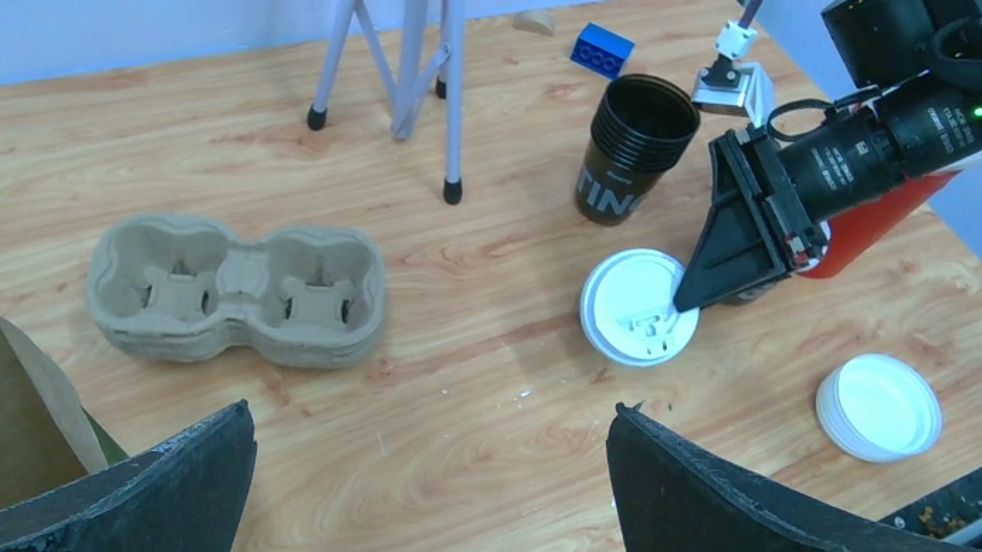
Is the white lid at x=636, y=327 less than 50 centimeters away from the gripper tips or not? Yes.
